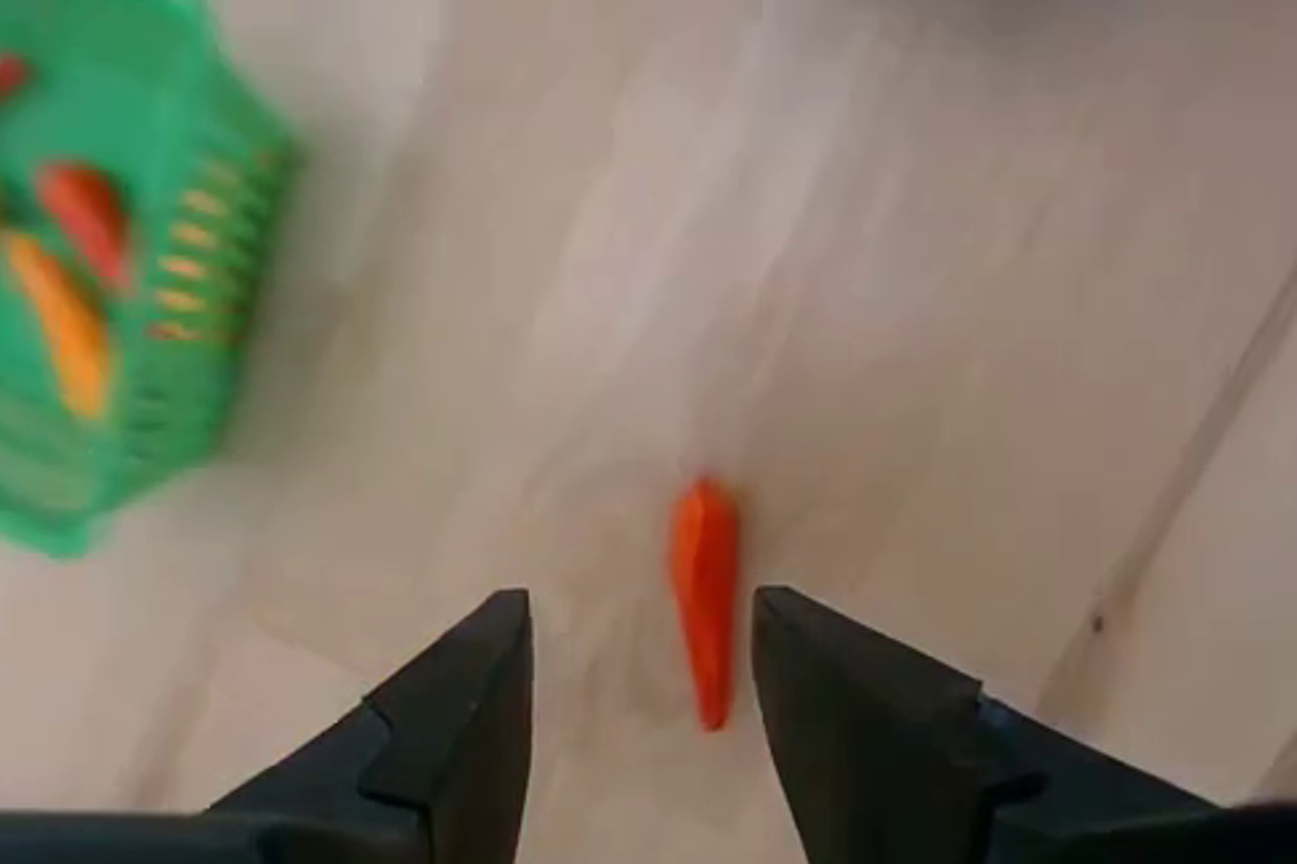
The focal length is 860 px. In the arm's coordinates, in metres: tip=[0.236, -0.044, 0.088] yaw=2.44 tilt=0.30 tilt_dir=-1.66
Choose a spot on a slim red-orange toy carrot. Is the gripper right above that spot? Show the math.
Slim red-orange toy carrot: pixel (705, 514)
Where the gripper would land: (671, 531)
Offset right in the picture ≈ 0.007 m
Offset up in the picture ≈ 0.004 m
Picture right, in the arm's axes = (cos(yaw), sin(yaw)) = (cos(2.44), sin(2.44)) = (-0.764, 0.645)
Picture up, in the arm's axes = (-sin(yaw), cos(yaw)) = (-0.645, -0.764)
Move = offset right * picture right + offset up * picture up = 0.007 * (-0.764, 0.645) + 0.004 * (-0.645, -0.764) = (-0.008, 0.001) m
New position = tip + move = (0.236, -0.044) + (-0.008, 0.001) = (0.228, -0.043) m
Length of the move = sqrt((-0.008)^2 + 0.001^2) = 0.008 m
Lined up (within 0.02 m)? 0.008 < 0.02, so yes
